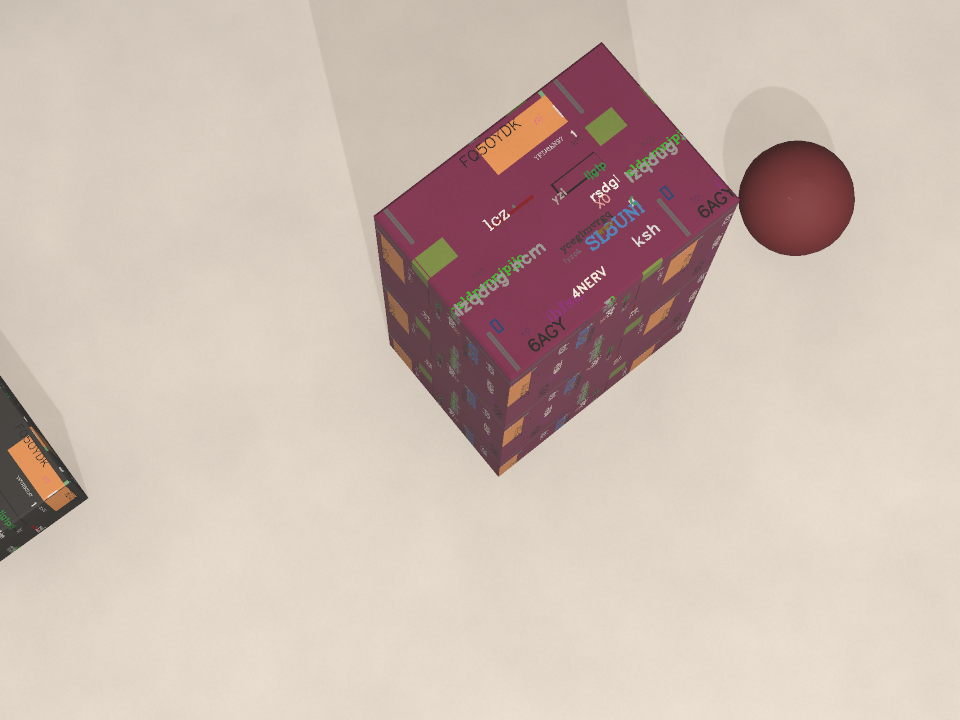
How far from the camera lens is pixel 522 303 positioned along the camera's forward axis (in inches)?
23.44

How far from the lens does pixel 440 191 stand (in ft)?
1.98

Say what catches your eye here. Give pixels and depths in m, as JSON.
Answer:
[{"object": "box", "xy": [549, 256], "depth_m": 0.599}]

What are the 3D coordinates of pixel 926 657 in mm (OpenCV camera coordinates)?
(162, 108, 734)

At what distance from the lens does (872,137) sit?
78.0cm

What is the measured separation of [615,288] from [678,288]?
75 millimetres

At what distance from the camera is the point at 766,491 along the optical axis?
0.75 metres

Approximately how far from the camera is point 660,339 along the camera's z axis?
2.427 feet

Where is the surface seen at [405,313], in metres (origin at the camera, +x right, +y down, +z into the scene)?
(-0.025, -0.016, 0.675)

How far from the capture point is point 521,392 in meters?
0.62

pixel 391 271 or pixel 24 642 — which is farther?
pixel 24 642

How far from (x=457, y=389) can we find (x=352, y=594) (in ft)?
0.32

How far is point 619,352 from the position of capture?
69.6 centimetres

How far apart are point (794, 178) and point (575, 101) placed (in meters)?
0.15

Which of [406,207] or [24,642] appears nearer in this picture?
[406,207]

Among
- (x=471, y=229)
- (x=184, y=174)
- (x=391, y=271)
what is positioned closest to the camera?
(x=471, y=229)

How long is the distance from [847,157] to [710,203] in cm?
19.2

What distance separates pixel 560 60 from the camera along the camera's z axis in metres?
0.79
